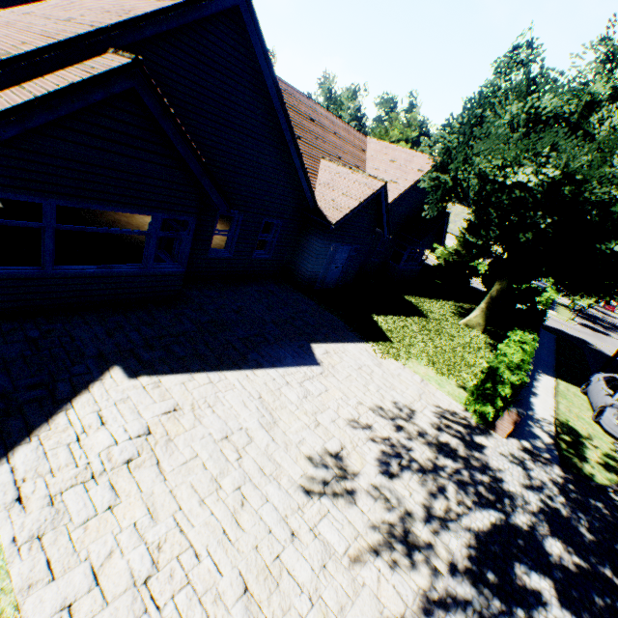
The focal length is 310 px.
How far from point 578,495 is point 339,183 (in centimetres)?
1284

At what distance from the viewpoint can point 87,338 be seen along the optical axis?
6668 millimetres

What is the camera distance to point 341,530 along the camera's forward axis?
498cm

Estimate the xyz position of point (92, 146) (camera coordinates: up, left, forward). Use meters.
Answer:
(3.14, 4.18, 5.96)

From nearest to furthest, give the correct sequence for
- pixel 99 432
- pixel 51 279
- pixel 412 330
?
1. pixel 99 432
2. pixel 51 279
3. pixel 412 330

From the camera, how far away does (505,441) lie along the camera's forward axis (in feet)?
29.1

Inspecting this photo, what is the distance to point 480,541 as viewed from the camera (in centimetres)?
570

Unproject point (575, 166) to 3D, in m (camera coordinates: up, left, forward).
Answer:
(4.70, -8.78, 10.20)

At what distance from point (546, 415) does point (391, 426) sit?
739 cm

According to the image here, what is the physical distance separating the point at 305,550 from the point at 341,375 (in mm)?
4784

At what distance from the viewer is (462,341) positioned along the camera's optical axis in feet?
49.8

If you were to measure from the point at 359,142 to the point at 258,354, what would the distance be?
677 inches

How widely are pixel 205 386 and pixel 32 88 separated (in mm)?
5965

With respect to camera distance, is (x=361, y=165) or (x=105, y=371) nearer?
(x=105, y=371)

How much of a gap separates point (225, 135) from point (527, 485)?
1215 cm

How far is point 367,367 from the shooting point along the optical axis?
9.83m

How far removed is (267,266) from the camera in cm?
1314

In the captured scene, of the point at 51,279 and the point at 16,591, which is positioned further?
the point at 51,279

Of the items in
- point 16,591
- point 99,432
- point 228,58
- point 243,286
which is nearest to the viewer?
point 16,591

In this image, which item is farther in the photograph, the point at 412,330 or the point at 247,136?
the point at 412,330

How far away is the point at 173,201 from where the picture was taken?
7645mm

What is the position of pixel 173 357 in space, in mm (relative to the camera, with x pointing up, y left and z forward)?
(-1118, 3111, 7086)

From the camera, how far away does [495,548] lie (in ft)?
18.6
